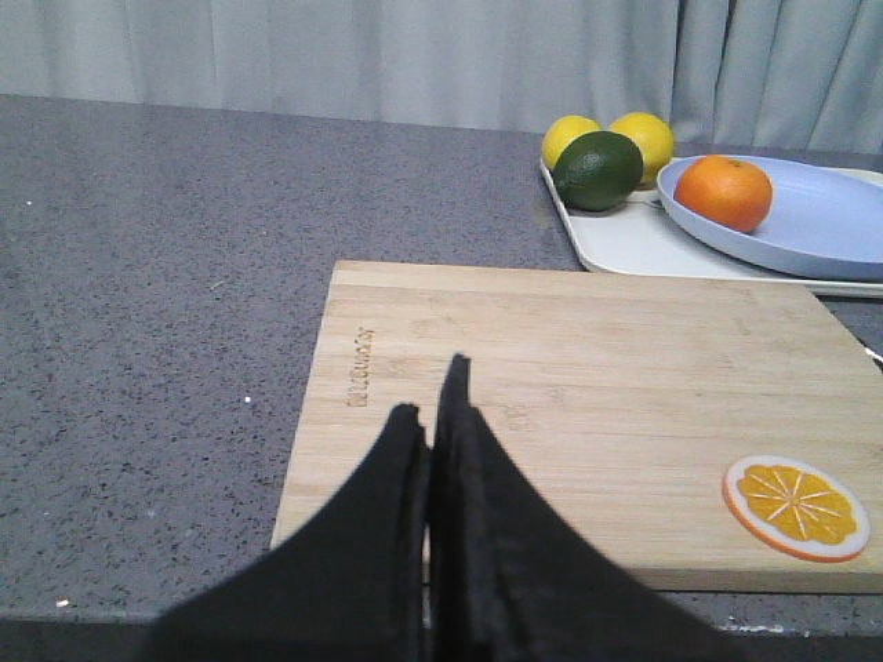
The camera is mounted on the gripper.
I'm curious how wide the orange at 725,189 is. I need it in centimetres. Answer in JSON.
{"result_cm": 7.0}

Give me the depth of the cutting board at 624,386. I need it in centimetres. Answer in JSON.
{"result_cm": 36.1}

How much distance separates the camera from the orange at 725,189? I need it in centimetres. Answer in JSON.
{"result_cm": 53.6}

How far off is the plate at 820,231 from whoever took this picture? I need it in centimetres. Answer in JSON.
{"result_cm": 60.6}

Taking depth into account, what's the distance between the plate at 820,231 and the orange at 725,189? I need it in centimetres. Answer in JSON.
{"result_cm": 13.5}

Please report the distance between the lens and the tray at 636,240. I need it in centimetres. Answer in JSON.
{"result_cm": 56.3}

